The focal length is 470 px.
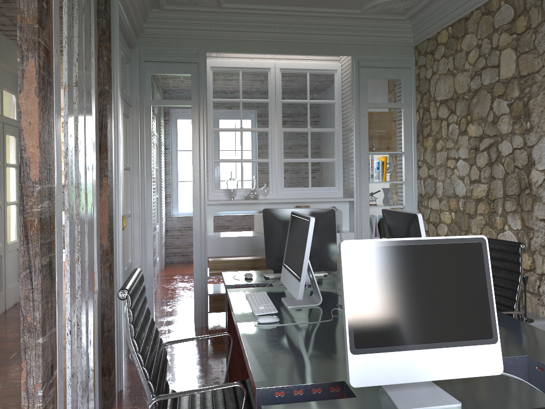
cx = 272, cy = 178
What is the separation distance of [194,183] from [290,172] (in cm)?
109

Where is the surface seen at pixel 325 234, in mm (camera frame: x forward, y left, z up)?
(3019, -339, -358)

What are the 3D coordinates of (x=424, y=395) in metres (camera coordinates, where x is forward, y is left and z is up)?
(1.43, -0.46, -0.66)

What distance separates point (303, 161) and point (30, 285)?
369 cm

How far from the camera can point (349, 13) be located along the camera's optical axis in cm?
454

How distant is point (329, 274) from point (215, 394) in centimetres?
141

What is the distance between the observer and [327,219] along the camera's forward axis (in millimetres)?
3002

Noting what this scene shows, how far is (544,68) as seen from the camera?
122 inches

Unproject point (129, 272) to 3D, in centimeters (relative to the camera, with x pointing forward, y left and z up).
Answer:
(407, 123, -81)

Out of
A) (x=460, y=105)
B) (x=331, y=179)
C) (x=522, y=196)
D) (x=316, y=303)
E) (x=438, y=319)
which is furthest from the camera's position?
(x=331, y=179)

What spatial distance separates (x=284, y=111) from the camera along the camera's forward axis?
5.07 meters

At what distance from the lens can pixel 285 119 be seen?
16.6 feet

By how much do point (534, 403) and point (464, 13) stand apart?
11.3ft

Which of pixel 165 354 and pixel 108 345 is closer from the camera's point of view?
pixel 165 354

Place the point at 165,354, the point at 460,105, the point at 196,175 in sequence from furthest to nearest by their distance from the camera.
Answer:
the point at 196,175
the point at 460,105
the point at 165,354

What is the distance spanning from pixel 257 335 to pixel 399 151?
12.1 ft

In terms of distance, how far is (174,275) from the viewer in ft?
23.1

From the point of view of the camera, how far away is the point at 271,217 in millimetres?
3100

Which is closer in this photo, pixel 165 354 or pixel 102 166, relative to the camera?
pixel 165 354

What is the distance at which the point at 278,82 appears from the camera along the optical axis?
16.5ft

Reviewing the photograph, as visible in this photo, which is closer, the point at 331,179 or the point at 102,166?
the point at 102,166

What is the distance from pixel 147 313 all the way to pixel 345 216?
3.25 metres

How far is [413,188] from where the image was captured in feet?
16.1
